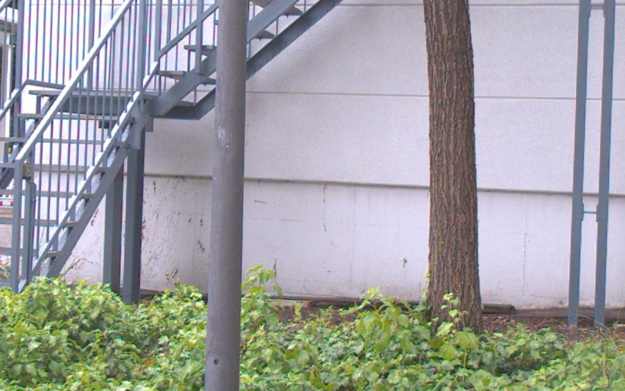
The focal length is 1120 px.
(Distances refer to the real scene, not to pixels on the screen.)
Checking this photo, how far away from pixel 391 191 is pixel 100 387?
5398 mm

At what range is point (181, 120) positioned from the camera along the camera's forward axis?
10.1 meters

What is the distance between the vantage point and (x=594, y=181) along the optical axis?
9353mm

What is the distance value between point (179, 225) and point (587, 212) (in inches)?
150

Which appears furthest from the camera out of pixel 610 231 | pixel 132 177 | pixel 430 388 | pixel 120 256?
pixel 132 177

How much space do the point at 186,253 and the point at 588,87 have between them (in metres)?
3.88

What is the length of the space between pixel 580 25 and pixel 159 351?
15.8ft

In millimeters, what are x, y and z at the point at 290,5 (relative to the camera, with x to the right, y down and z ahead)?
(-176, -1442, 8885)

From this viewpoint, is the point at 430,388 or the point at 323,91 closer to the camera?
the point at 430,388

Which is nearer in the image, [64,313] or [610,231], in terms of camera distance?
[64,313]

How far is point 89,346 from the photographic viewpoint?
6187 mm

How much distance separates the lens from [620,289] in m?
9.35

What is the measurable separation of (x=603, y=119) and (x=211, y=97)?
3.48m

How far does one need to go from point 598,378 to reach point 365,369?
1.15 meters

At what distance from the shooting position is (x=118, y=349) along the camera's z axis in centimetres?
542

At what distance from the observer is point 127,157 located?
28.5 feet

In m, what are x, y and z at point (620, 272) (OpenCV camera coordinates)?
(2.56, 0.61, 9.37)

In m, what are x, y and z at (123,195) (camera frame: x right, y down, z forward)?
(-1.66, 0.00, 9.77)

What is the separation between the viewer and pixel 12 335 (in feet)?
17.6

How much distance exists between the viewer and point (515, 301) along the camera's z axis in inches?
378

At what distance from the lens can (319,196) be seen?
397 inches

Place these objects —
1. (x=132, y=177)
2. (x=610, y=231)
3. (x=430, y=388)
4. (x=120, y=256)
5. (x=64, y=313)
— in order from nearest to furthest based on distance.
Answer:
1. (x=430, y=388)
2. (x=64, y=313)
3. (x=610, y=231)
4. (x=120, y=256)
5. (x=132, y=177)

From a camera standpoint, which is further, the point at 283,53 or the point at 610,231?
the point at 283,53
